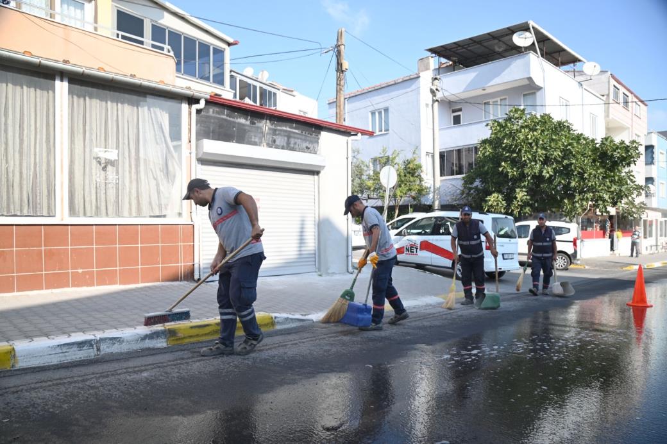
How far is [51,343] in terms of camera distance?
16.9 feet

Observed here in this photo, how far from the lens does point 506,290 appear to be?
11.7 meters

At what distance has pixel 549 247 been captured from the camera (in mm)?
10773

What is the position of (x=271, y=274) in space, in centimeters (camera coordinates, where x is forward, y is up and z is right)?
(1120, -115, -135)

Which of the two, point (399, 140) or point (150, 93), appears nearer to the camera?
point (150, 93)

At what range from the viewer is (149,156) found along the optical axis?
9.29m

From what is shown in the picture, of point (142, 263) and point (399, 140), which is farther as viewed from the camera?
point (399, 140)

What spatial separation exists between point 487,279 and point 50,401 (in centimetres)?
1182

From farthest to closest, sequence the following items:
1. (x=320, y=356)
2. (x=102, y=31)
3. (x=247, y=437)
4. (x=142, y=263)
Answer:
(x=102, y=31)
(x=142, y=263)
(x=320, y=356)
(x=247, y=437)

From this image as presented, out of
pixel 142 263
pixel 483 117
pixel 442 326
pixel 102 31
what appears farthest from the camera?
pixel 483 117

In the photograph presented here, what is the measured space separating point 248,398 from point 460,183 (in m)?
23.4

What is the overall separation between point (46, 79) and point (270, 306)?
5046mm

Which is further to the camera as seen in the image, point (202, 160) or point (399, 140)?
point (399, 140)

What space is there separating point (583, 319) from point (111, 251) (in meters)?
7.54

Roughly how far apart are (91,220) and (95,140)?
138cm

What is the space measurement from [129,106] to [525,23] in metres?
21.4

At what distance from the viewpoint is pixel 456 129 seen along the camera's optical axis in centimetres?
2678

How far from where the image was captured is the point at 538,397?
404 cm

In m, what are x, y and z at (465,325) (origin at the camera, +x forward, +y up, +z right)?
(7.21, -1.45, 1.86)

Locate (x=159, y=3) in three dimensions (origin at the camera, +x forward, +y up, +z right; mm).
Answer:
(16484, 7012, -5591)

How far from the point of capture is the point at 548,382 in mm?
4430

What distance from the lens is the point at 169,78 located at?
11359mm

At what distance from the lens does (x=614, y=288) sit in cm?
1236
